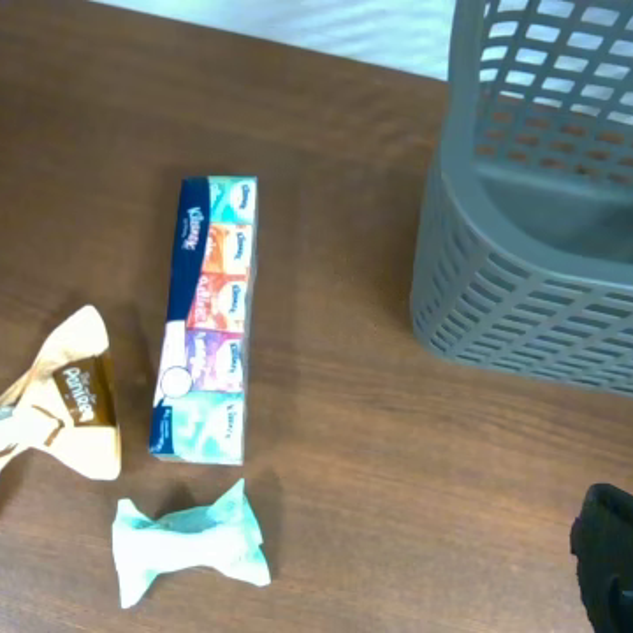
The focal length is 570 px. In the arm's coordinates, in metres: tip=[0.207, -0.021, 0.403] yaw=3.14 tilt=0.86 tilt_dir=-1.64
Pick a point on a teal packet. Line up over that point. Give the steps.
Teal packet: pixel (201, 537)
Spot straight below the gripper: (260, 549)
Error right in the picture ≈ -0.046 m
Error up in the picture ≈ 0.008 m
Picture right, in the arm's axes = (cos(yaw), sin(yaw)) = (cos(3.14), sin(3.14)) = (-1.000, 0.002)
Picture up, in the arm's axes = (-sin(yaw), cos(yaw)) = (-0.002, -1.000)
Move = error right × picture right + error up × picture up = -0.046 × (-1.000, 0.002) + 0.008 × (-0.002, -1.000) = (0.046, -0.008) m
New position = tip + move = (0.207, -0.021) + (0.046, -0.008) = (0.253, -0.029) m
Distance to move = √(0.046² + (-0.008)²) = 0.047 m
Lined up before moving (within 0.02 m)? 0.047 ≥ 0.02, so no
